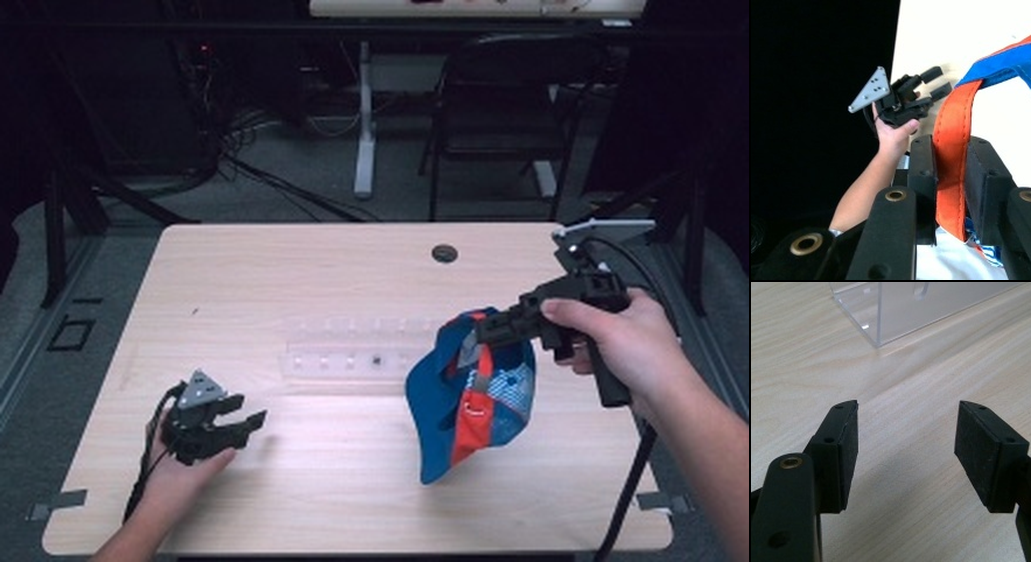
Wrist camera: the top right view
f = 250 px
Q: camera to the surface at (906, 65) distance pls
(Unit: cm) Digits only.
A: 60.5
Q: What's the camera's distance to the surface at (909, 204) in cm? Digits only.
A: 6.8
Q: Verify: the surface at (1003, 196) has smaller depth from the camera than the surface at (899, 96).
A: Yes
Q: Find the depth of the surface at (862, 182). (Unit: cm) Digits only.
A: 51.7
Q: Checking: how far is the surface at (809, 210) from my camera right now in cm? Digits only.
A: 141.9
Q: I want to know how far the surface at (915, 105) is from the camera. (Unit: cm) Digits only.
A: 43.2
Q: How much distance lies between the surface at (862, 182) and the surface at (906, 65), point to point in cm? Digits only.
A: 29.1
